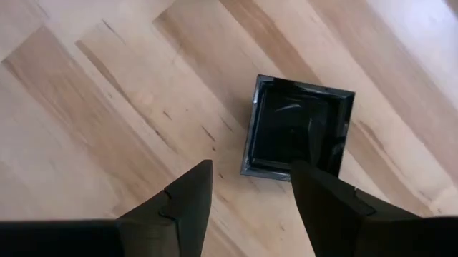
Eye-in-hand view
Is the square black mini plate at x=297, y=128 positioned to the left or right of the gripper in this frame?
right
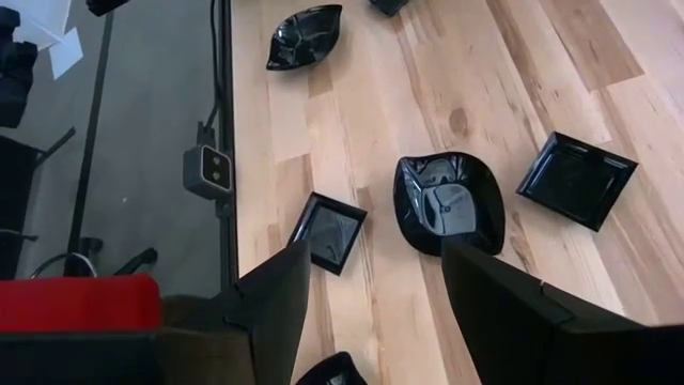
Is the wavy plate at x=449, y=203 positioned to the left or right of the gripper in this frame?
right
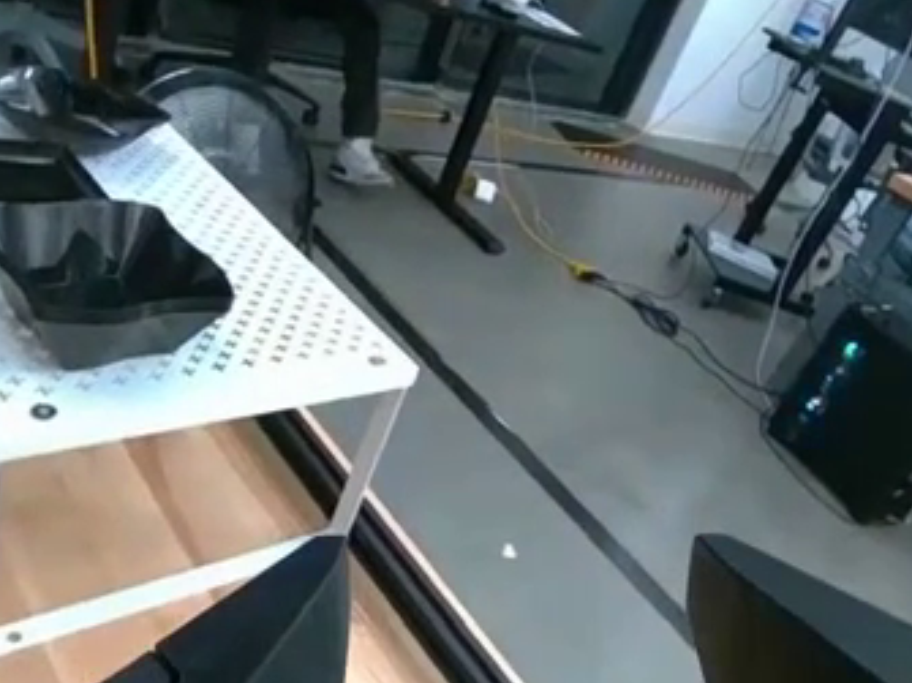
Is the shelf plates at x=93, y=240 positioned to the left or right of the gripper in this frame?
left
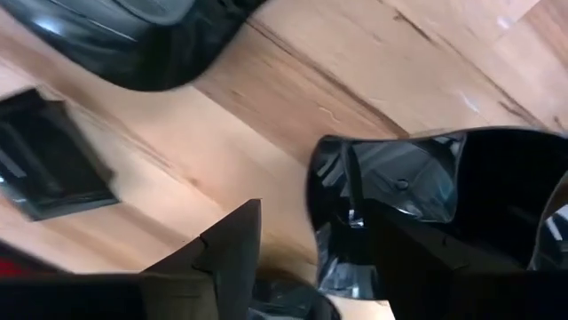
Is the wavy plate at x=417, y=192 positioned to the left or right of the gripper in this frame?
right
